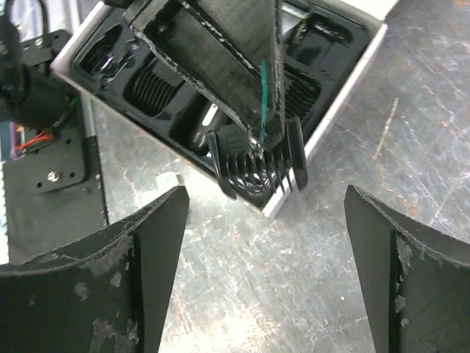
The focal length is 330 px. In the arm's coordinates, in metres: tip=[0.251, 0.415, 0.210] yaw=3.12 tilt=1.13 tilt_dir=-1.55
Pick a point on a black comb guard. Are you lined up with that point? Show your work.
Black comb guard: pixel (255, 167)
Going straight down, the gripper lands at: (288, 220)
Offset right in the image: about -0.007 m
Offset up in the image: about 0.016 m
Image right, in the arm's axes = (cos(yaw), sin(yaw)) = (cos(3.12), sin(3.12)) = (-1.000, 0.022)
Image up, in the arm's axes = (-sin(yaw), cos(yaw)) = (-0.022, -1.000)
Move = offset right * image right + offset up * image up = -0.007 * (-1.000, 0.022) + 0.016 * (-0.022, -1.000) = (0.007, -0.016) m
New position = tip + move = (0.251, 0.415) + (0.007, -0.016) = (0.258, 0.399) m
Length of the move = sqrt(0.007^2 + (-0.016)^2) = 0.017 m
Lined up (within 0.02 m)? 0.017 < 0.02, so yes
